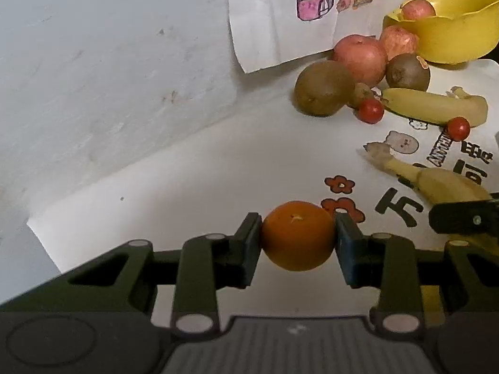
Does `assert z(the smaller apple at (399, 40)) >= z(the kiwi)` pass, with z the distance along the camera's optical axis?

Yes.

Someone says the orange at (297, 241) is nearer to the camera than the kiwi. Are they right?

Yes.

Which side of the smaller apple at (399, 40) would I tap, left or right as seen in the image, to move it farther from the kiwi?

Left.

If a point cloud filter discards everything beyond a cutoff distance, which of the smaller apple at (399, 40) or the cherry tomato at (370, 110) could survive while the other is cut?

The cherry tomato.

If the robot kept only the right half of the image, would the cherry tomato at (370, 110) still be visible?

Yes.

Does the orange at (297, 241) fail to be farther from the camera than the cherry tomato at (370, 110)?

Yes.

